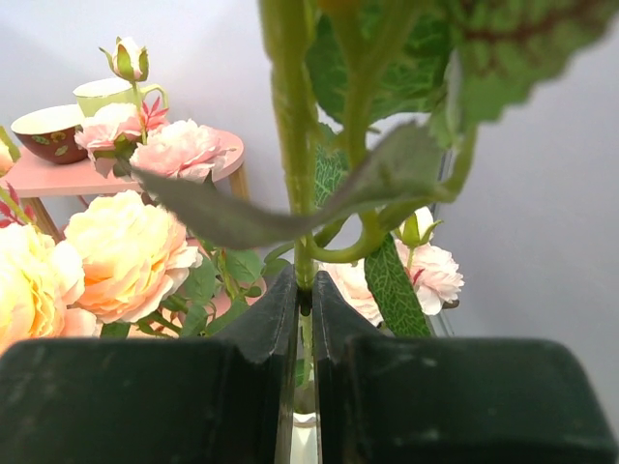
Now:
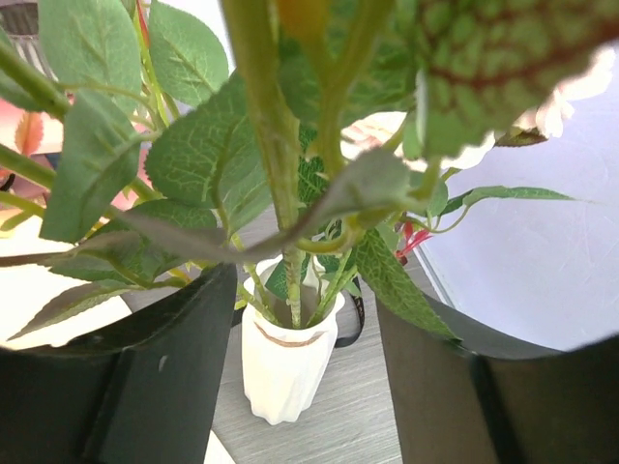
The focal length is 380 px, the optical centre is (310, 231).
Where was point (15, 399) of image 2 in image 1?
on the gripper
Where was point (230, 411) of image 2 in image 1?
out of view
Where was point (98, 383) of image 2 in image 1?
on the gripper
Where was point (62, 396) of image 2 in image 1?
on the gripper
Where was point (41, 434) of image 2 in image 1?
on the gripper
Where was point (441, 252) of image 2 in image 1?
hidden
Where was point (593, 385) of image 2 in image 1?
on the gripper
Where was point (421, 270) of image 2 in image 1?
hidden
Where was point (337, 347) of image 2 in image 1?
hidden
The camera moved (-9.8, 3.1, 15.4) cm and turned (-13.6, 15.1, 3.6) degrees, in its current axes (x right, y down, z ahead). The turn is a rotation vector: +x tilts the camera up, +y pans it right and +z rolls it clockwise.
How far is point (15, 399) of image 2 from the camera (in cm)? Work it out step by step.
Same point in image 1: it moves with the camera, so can't triangulate
Depth ~ 4.5 cm
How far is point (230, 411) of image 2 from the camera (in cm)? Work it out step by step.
Same point in image 1: out of view, so can't triangulate
Depth ~ 43.3 cm
